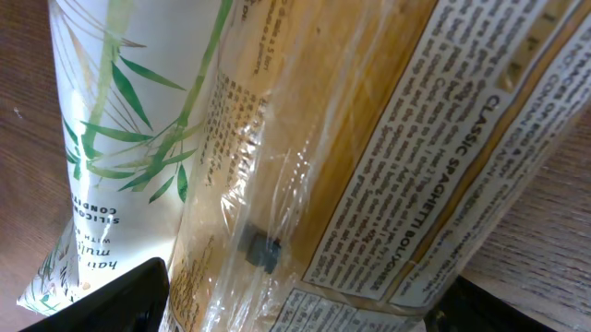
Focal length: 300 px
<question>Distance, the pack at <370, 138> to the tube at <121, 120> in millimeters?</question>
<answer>64 millimetres</answer>
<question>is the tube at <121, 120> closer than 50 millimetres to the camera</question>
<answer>no</answer>
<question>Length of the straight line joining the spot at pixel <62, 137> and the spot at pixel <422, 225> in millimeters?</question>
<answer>179 millimetres</answer>
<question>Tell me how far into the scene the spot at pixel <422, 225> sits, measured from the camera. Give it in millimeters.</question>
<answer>60 millimetres</answer>
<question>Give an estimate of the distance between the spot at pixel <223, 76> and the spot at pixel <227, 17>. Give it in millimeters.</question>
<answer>14 millimetres</answer>
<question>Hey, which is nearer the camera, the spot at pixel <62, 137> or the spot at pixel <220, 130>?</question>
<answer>the spot at pixel <220, 130></answer>
